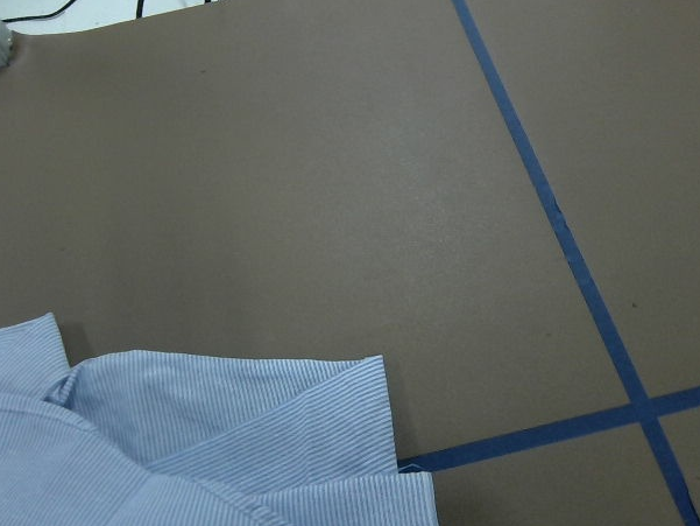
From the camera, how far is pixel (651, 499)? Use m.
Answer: Around 0.273 metres.
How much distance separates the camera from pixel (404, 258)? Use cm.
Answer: Around 34.2 centimetres.
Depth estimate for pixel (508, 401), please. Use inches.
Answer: Around 11.8 inches.
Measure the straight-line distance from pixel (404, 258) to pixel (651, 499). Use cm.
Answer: Around 18.3 centimetres.
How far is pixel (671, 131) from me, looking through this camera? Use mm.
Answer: Around 369 millimetres.
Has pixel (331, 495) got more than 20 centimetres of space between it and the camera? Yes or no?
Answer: Yes.
